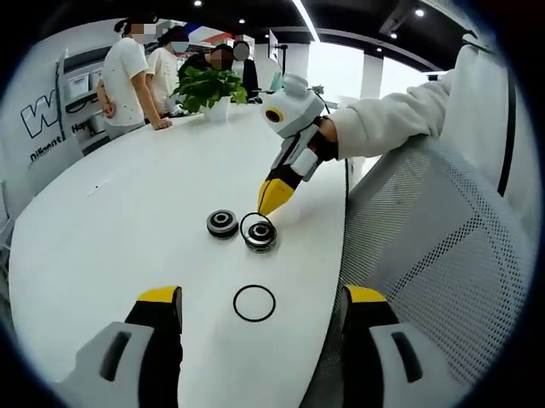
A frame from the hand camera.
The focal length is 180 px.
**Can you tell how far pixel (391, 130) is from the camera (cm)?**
Estimated at 21.1 cm.

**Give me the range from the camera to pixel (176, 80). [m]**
About 1.074 m from the camera.

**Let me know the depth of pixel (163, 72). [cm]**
It's about 88.0 cm away.

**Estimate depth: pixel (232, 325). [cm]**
Pixel (232, 325) sits about 14.8 cm away.

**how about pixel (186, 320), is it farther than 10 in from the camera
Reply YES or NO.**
NO

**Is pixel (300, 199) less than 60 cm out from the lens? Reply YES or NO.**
YES

